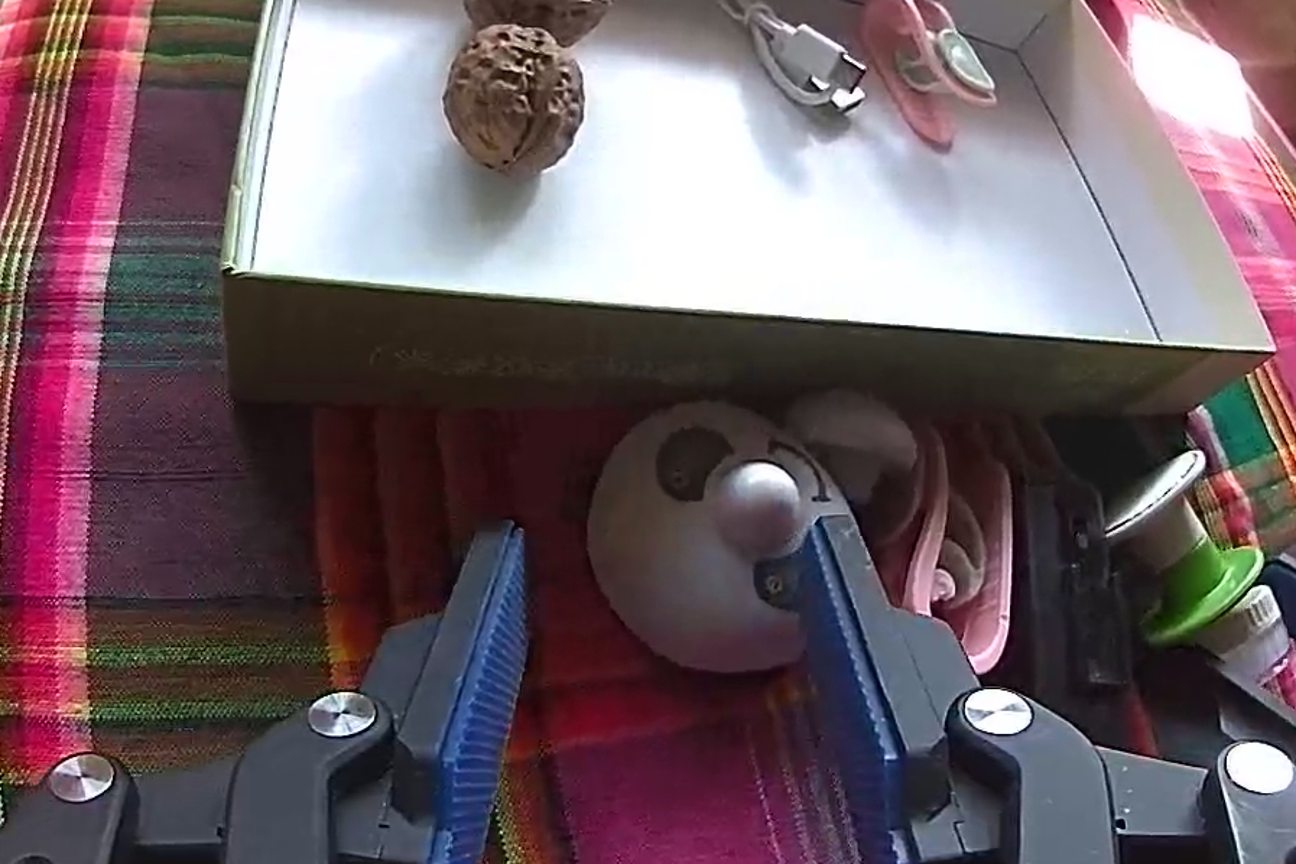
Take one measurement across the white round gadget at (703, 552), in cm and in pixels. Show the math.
Actual size: about 4.1 cm
Endpoints: (670, 659), (748, 411)
Size in pixels = sqrt((748 - 670)^2 + (659 - 411)^2) = 260 px
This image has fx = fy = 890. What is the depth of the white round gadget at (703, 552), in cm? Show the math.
Distance from the camera = focal length * actual size / size in pixels = 890 * 4.1 / 260 = 14.0 cm
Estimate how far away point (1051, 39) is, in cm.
27.7
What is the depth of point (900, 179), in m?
0.22
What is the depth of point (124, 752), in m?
0.10
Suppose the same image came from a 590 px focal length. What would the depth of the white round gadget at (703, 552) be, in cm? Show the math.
Distance from the camera = focal length * actual size / size in pixels = 590 * 4.1 / 260 = 9.3 cm
